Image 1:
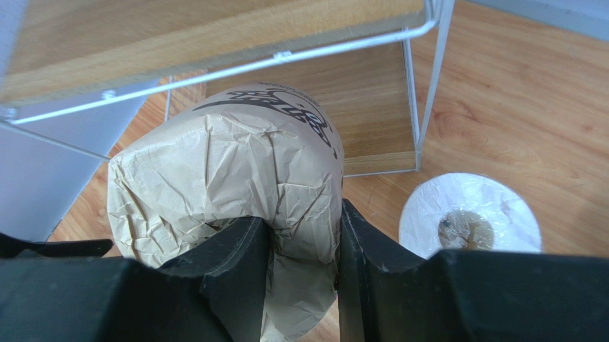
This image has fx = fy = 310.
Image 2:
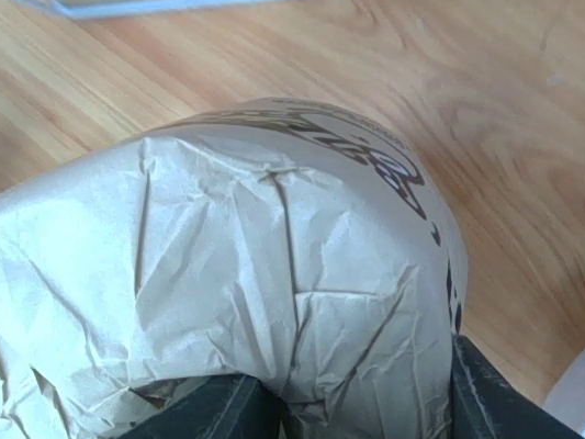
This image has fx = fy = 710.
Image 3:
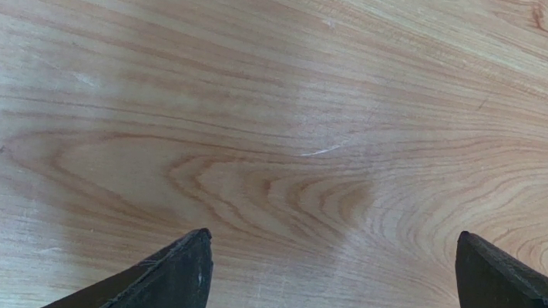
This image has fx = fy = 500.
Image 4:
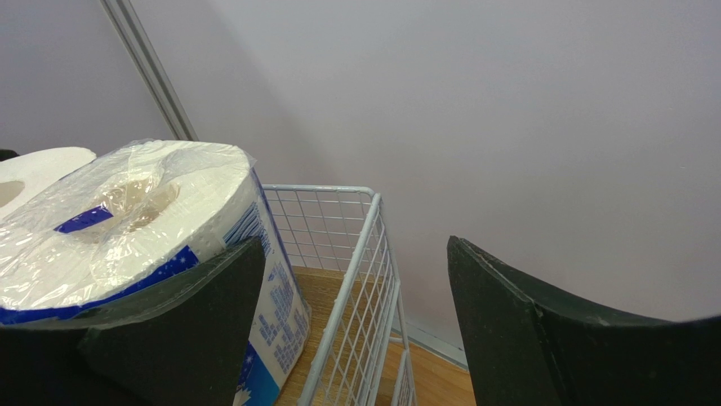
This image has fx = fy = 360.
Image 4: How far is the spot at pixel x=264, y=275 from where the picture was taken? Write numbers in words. fifteen centimetres
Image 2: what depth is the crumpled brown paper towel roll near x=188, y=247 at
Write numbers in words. eleven centimetres
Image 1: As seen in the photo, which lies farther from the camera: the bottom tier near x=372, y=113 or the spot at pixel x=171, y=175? the bottom tier near x=372, y=113
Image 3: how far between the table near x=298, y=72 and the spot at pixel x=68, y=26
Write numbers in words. seven centimetres
